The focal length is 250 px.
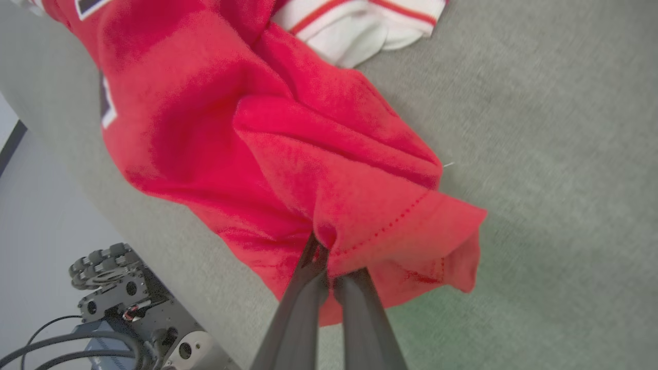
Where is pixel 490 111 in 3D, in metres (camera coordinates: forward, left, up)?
(0.133, -0.086, 0.050)

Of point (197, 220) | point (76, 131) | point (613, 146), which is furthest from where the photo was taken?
point (76, 131)

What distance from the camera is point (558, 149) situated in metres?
0.125

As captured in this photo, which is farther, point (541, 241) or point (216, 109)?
point (216, 109)

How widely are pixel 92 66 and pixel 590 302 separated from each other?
1.331ft

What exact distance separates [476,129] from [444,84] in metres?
0.031

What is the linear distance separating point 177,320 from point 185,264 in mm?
303

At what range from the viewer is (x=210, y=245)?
18.4 cm

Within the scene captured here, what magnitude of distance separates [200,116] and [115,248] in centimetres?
39.8

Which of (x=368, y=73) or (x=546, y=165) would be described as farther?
(x=368, y=73)

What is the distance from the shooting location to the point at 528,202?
12.7 cm

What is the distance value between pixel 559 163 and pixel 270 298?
180 mm

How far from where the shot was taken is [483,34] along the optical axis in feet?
0.451

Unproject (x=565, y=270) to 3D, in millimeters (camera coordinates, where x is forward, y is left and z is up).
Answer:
(122, -117, -32)

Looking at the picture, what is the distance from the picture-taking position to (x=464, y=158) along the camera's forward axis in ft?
0.444

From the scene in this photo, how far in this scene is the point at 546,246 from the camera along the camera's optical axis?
0.407ft

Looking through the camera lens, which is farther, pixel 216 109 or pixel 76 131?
pixel 76 131

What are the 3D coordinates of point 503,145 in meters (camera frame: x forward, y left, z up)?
(0.131, -0.091, 0.032)

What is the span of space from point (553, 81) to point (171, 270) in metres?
0.279

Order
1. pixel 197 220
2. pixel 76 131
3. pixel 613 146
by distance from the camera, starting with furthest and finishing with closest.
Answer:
pixel 76 131 → pixel 197 220 → pixel 613 146

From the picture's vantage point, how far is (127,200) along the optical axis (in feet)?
0.695

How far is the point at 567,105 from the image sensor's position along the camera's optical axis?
0.411ft

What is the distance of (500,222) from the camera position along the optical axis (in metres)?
0.130
